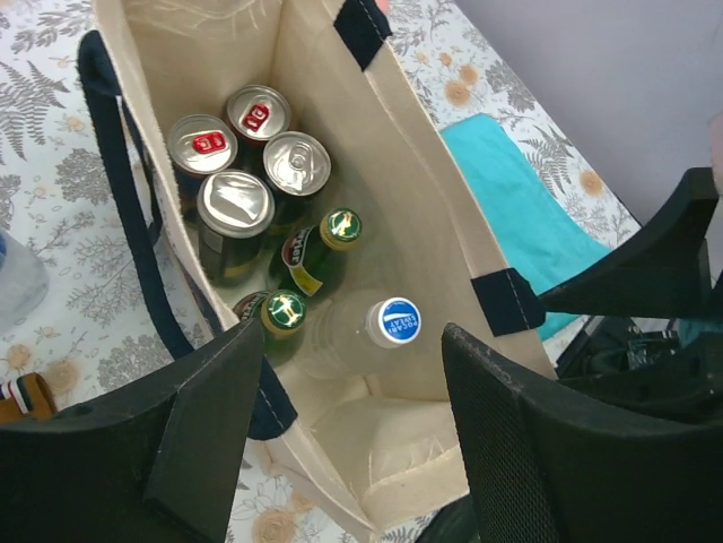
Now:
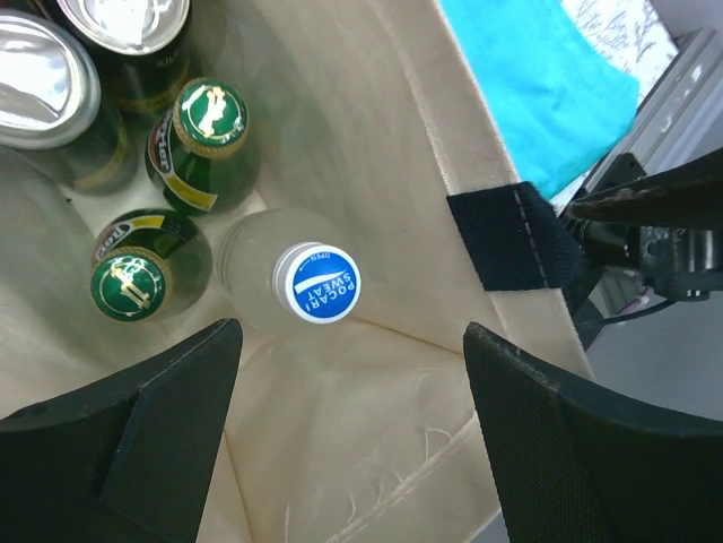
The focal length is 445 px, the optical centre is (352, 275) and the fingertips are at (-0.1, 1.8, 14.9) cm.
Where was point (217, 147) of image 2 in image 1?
[344, 242]
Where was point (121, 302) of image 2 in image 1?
[283, 317]
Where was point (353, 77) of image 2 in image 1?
[418, 218]
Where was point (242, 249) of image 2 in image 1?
[338, 313]
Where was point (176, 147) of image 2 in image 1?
[313, 244]
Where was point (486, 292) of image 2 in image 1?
[494, 337]
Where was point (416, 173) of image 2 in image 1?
[453, 268]
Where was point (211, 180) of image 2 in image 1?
[321, 272]
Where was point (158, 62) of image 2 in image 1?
[305, 202]
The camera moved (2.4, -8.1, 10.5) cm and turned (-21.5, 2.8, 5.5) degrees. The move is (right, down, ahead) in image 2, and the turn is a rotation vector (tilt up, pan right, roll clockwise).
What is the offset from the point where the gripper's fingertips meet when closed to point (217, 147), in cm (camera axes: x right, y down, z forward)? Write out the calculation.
In image 1: (344, 242)
Lens distortion: small
Corrected for the turn = (344, 242) rotated by (21.5, -2.8, -5.5) degrees = (308, 63)
Disparity in x = 308 - 217 = 91 px
Pixels from centre = 308 - 352 = -44 px
Depth = (focal length × move right - pixels from centre × move ahead) / disparity = (445 × 2.4 - (-44) × 10.5) / 91 = (1068 - (-462)) / 91 = 1530 / 91 = 16.8 cm
Right of the camera = (x - centre x) × depth / focal length = (217 - 352) × 16.8 / 445 = -5.1 cm
Down from the camera = (y - centre y) × depth / focal length = (147 - 275) × 16.8 / 445 = -4.8 cm
From the fingertips = (right, down, depth) - fingertips = (-5.1, -4.8, 16.8) - (-0.1, 1.8, 14.9) = (-5.0, -6.6, 1.9) cm
Would closing now pinch that exact spot? no
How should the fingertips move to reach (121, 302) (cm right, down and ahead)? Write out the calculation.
In image 1: (283, 317)
Lens distortion: small
Corrected for the turn = (283, 317) rotated by (21.5, -2.8, -5.5) degrees = (254, 154)
Disparity in y = 154 - 302 = -148 px
Pixels from centre = 154 - 275 = -121 px
Depth = (focal length × move down - pixels from centre × move ahead) / disparity = (445 × (-8.1) - (-121) × 10.5) / (-148) = (-3604.5 - (-1270.5)) / (-148) = -2334 / (-148) = 15.8 cm
Right of the camera = (x - centre x) × depth / focal length = (121 - 352) × 15.8 / 445 = -8.2 cm
Down from the camera = (y - centre y) × depth / focal length = (302 - 275) × 15.8 / 445 = 1.0 cm
From the fingertips = (right, down, depth) - fingertips = (-8.2, 1.0, 15.8) - (-0.1, 1.8, 14.9) = (-8.1, -0.8, 0.9) cm
Would closing now pinch that exact spot? no
